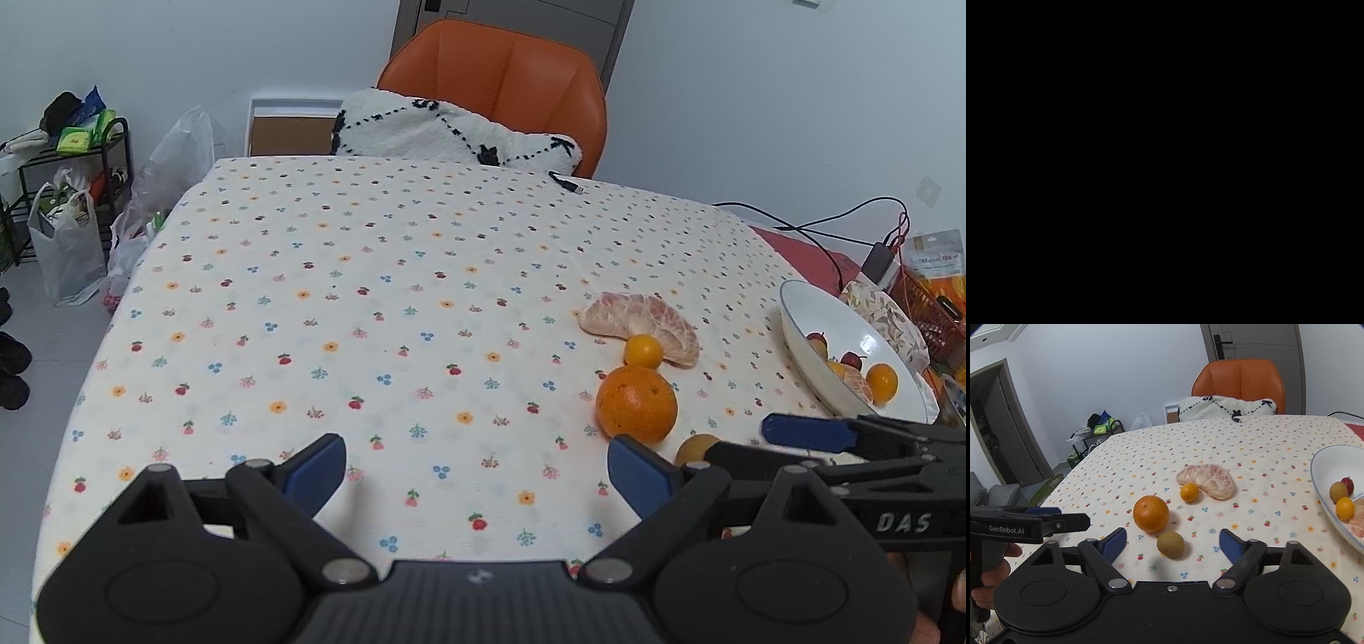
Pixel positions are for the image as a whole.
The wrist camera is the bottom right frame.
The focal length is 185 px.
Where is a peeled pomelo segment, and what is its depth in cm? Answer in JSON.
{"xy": [1207, 481], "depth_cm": 23.9}
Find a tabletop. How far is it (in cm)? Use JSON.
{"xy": [1253, 462], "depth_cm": 27.0}
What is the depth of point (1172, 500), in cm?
24.7
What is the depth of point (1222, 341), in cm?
113.1
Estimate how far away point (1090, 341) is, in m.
1.280
